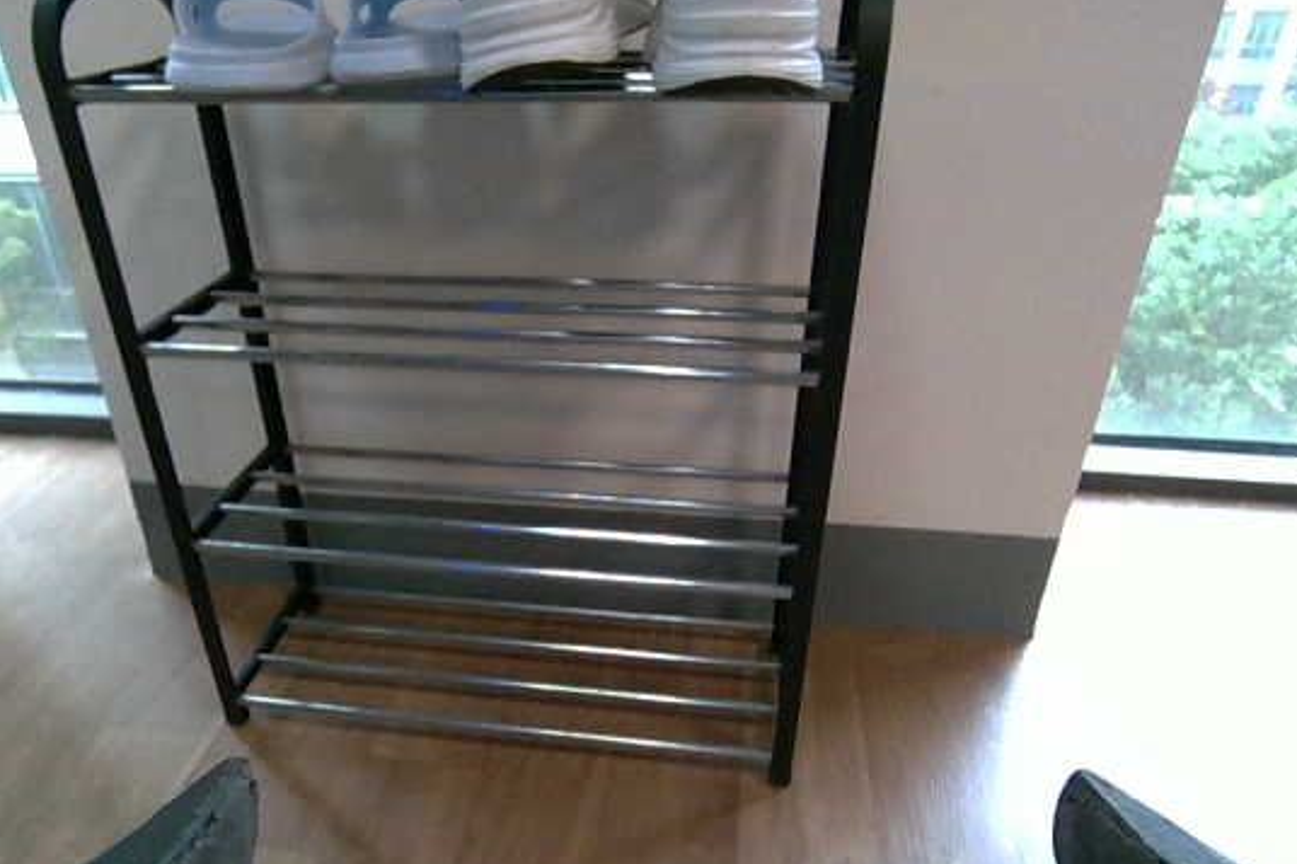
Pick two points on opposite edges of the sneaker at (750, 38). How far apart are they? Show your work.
Physical span ~ 8.7 cm
Opposite edges: (649, 38), (816, 38)
Apparent span = 816 - 649 = 167 px
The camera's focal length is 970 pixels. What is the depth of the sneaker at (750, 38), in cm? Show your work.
Depth = focal length * physical span / apparent span = 970 * 8.7 / 167 = 50.5 cm
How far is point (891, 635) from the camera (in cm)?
100.0
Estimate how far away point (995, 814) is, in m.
0.79
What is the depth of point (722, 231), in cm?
77.1
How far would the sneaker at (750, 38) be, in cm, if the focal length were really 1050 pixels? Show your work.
Depth = focal length * physical span / apparent span = 1050 * 8.7 / 167 = 54.7 cm
